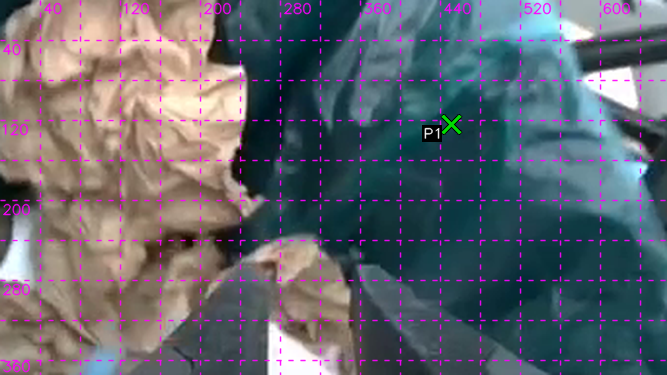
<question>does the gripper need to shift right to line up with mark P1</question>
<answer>yes</answer>
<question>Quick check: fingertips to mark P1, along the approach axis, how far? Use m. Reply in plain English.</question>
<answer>Approx. 0.084 m.</answer>
